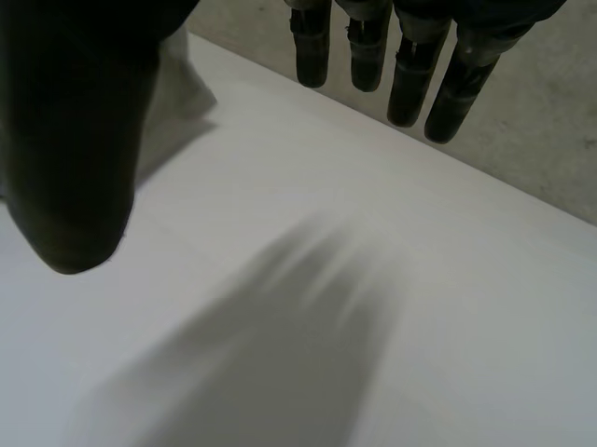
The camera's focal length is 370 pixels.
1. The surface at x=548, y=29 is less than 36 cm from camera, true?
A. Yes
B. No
B. No
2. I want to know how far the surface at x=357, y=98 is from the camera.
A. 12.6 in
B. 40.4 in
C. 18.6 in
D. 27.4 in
D. 27.4 in
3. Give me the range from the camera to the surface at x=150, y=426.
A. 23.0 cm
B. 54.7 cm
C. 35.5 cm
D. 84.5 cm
A. 23.0 cm
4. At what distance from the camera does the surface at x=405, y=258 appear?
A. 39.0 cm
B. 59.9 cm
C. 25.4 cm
A. 39.0 cm
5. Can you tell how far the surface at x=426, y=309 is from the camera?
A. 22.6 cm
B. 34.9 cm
B. 34.9 cm
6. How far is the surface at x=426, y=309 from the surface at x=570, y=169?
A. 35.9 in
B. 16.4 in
B. 16.4 in
